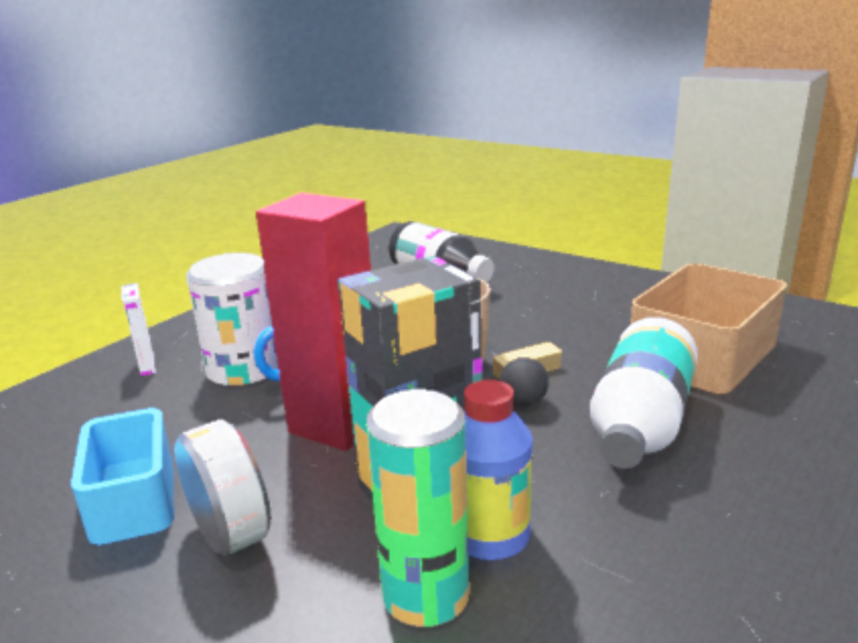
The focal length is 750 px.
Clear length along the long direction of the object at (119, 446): 84 millimeters
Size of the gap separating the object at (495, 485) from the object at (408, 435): 19 millimeters
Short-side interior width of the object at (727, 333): 94 millimeters
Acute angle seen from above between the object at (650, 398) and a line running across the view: 66 degrees
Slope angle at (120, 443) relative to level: 90 degrees
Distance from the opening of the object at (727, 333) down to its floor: 61 millimeters
